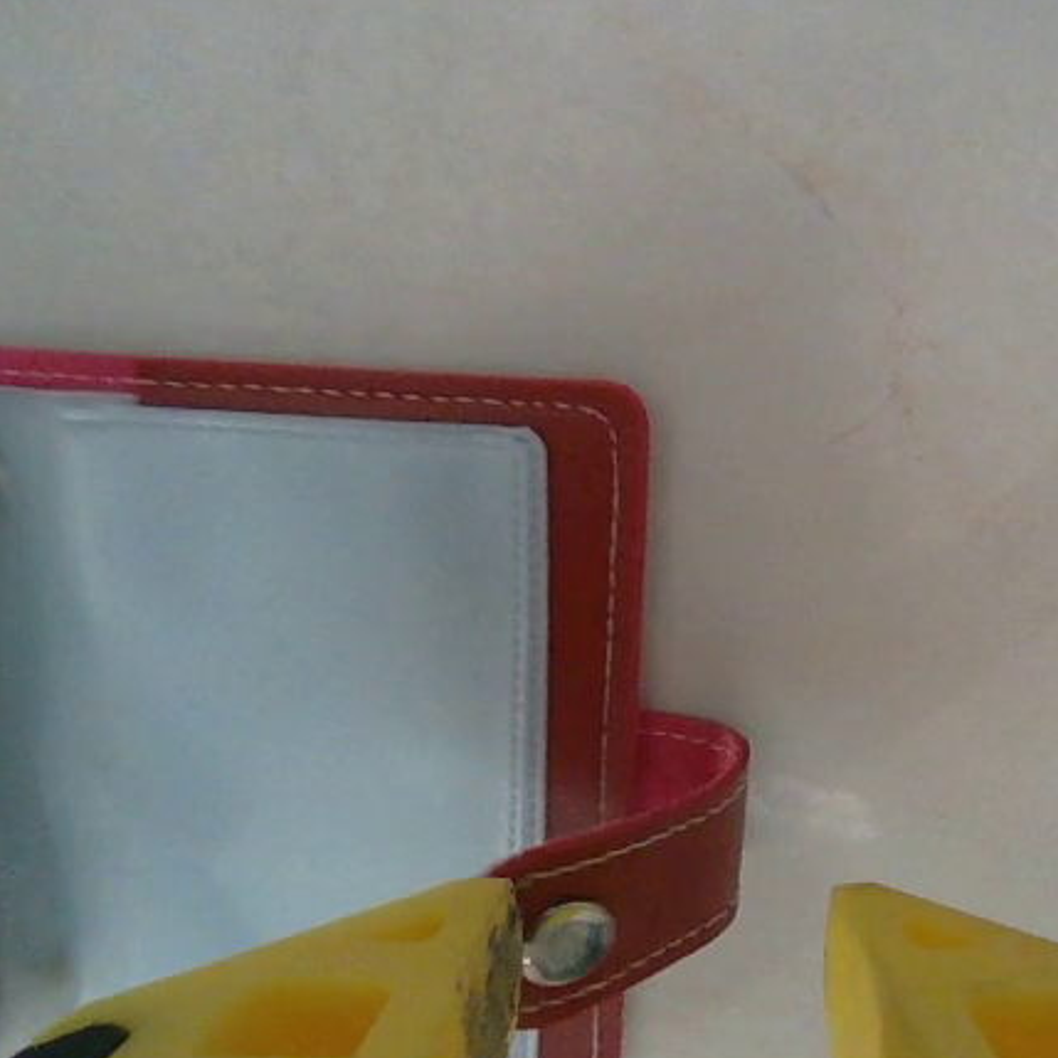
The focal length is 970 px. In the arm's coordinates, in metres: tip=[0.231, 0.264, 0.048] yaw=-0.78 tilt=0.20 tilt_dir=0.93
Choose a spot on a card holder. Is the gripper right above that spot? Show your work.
Card holder: at (289, 630)
Spot straight below the gripper: (677, 854)
Gap right in the image ≈ -0.049 m
Gap up in the image ≈ 0.019 m
Image right, in the arm's axes = (cos(yaw), sin(yaw)) = (cos(-0.78), sin(-0.78)) = (0.711, -0.703)
Image up, in the arm's axes = (-sin(yaw), cos(yaw)) = (0.703, 0.711)
Move = gap right × image right + gap up × image up = -0.049 × (0.711, -0.703) + 0.019 × (0.703, 0.711) = (-0.021, 0.048) m
Goal = tip + move = (0.231, 0.264) + (-0.021, 0.048) = (0.210, 0.312) m
Length of the move = √((-0.021)² + 0.048²) = 0.052 m
Lined up (within 0.02 m)? 0.052 ≥ 0.02, so no
